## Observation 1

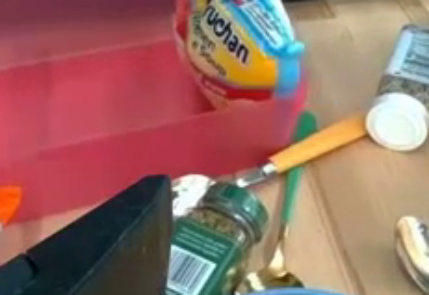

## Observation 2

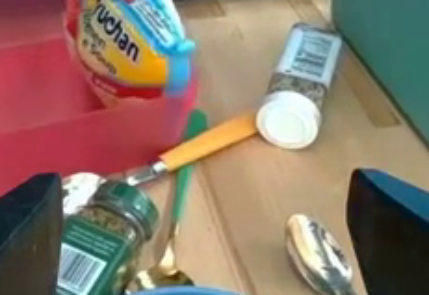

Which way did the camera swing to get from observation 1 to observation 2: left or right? right
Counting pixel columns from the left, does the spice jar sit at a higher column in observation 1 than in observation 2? yes
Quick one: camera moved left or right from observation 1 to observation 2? right
